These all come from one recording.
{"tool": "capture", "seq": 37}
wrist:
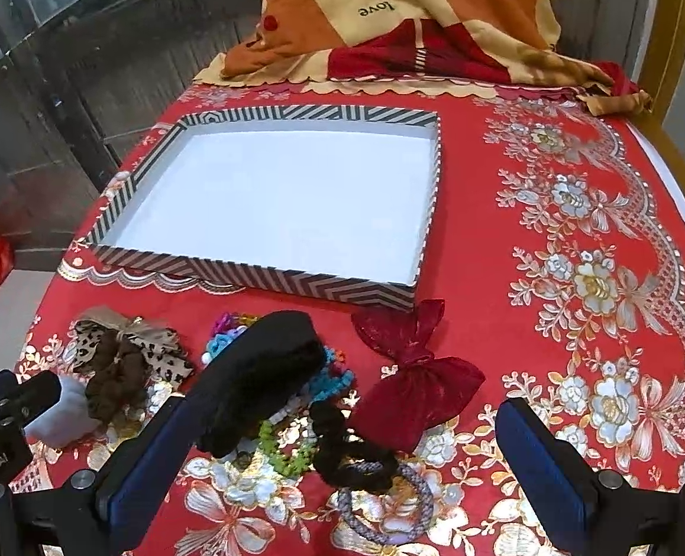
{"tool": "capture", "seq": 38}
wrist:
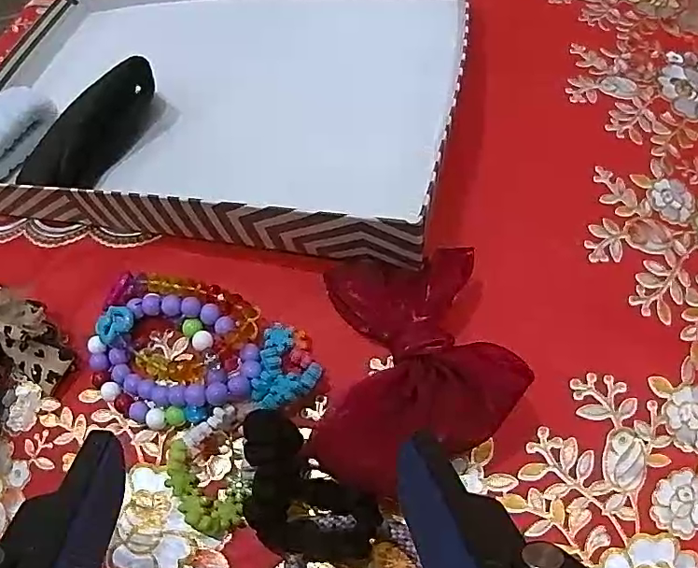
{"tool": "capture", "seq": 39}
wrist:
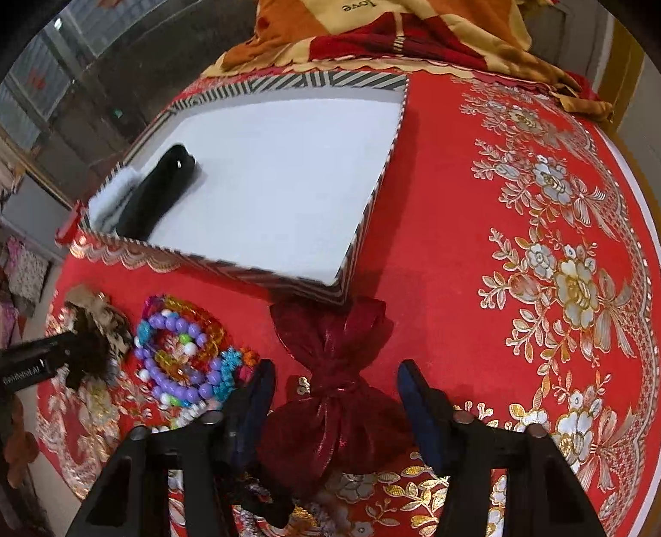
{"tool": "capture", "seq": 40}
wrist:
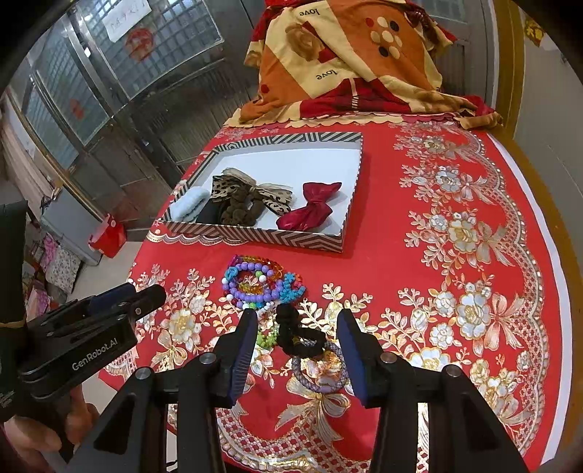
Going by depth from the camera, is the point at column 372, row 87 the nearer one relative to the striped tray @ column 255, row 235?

No

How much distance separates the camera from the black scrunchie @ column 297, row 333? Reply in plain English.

Measured from the camera, the black scrunchie @ column 297, row 333 is 21.5 centimeters away.

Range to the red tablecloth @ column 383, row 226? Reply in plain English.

The estimated depth of the red tablecloth @ column 383, row 226 from the camera is 27.5 centimeters.

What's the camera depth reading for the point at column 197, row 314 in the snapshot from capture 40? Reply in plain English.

The range from the camera to the point at column 197, row 314 in the snapshot from capture 40 is 28.1 centimeters.

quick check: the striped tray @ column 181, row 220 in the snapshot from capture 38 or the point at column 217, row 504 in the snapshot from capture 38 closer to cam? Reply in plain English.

Measured from the camera, the closer of the striped tray @ column 181, row 220 in the snapshot from capture 38 and the point at column 217, row 504 in the snapshot from capture 38 is the point at column 217, row 504 in the snapshot from capture 38.

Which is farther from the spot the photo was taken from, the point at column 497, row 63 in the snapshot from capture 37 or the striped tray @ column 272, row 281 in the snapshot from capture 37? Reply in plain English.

When the point at column 497, row 63 in the snapshot from capture 37 and the striped tray @ column 272, row 281 in the snapshot from capture 37 are compared by camera distance, the farther is the point at column 497, row 63 in the snapshot from capture 37.

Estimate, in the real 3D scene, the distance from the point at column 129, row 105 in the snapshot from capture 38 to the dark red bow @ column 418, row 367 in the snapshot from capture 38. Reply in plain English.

A string stretched from the point at column 129, row 105 in the snapshot from capture 38 to the dark red bow @ column 418, row 367 in the snapshot from capture 38 would measure 22.3 centimeters.

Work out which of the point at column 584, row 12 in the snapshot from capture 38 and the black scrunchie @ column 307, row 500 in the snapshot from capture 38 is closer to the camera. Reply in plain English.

Of the two, the point at column 584, row 12 in the snapshot from capture 38 and the black scrunchie @ column 307, row 500 in the snapshot from capture 38, the one nearest the camera is the black scrunchie @ column 307, row 500 in the snapshot from capture 38.

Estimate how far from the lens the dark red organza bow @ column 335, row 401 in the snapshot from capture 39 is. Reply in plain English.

From where the picture was taken, the dark red organza bow @ column 335, row 401 in the snapshot from capture 39 is about 11.1 centimeters away.

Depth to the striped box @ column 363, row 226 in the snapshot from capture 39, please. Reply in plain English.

The striped box @ column 363, row 226 in the snapshot from capture 39 has a depth from the camera of 13.1 centimeters.

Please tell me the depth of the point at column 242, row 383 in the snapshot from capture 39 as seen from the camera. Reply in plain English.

From the lens, the point at column 242, row 383 in the snapshot from capture 39 is about 13.0 centimeters away.

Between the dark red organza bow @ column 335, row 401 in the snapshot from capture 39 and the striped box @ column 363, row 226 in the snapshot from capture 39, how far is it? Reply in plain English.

The 3D distance between the striped box @ column 363, row 226 in the snapshot from capture 39 and the dark red organza bow @ column 335, row 401 in the snapshot from capture 39 comes to 8.6 centimeters.

